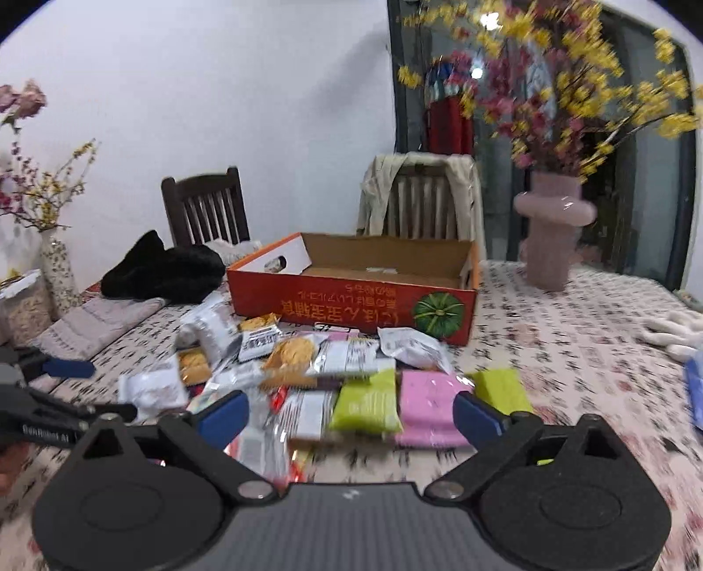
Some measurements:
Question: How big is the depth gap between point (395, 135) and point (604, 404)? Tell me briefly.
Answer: 1456 mm more distance.

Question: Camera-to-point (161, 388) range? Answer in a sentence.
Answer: I'd estimate 269 mm.

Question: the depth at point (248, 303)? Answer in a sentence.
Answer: Point (248, 303) sits about 432 mm away.

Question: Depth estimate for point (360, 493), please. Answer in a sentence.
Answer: That's 56 mm.

